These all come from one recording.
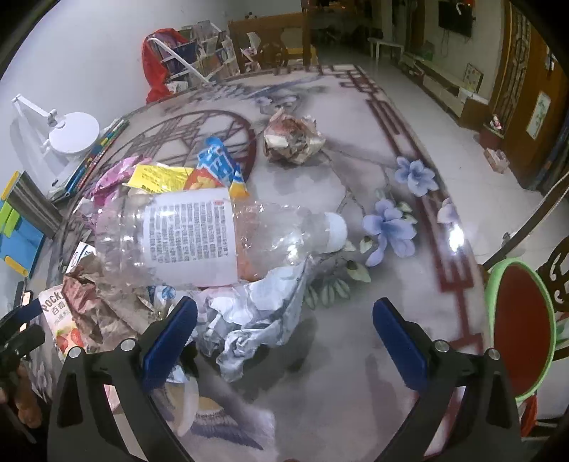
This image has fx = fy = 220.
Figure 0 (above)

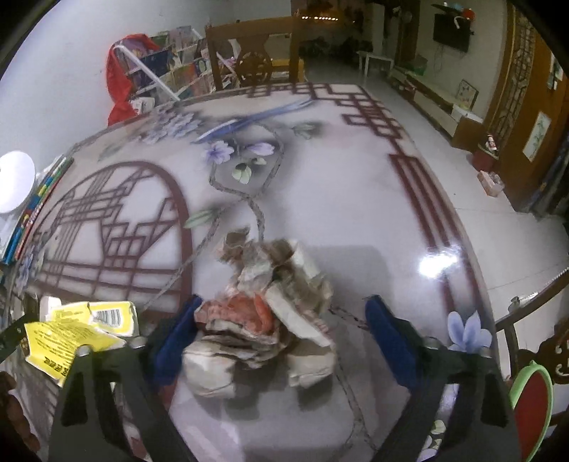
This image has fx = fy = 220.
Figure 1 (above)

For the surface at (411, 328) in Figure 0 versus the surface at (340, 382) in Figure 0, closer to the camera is the surface at (411, 328) in Figure 0.
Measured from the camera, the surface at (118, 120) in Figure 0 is 0.440 metres away.
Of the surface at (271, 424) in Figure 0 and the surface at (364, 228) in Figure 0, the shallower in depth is the surface at (271, 424) in Figure 0.
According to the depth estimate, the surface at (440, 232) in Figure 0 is 0.176 metres from the camera.
